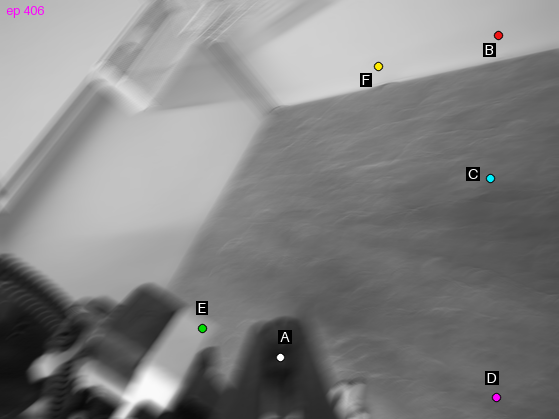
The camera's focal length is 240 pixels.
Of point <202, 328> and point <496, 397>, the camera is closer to point <202, 328>.
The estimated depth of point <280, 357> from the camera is 7.7 cm.
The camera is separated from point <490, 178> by 28.3 cm.
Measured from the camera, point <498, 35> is 33.1 cm away.
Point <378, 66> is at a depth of 47.2 cm.
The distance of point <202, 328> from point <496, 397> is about 25.9 cm.
